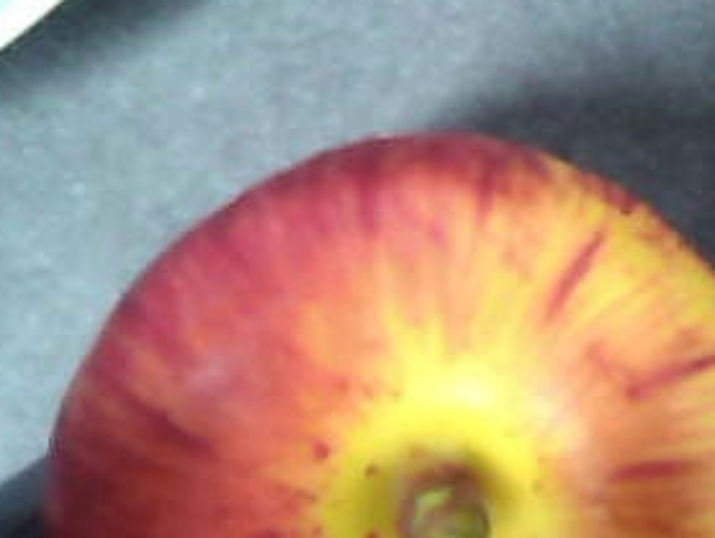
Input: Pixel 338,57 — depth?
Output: 6.1 inches.
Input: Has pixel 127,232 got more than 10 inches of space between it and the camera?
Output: No.
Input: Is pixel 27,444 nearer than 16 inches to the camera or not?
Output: Yes.
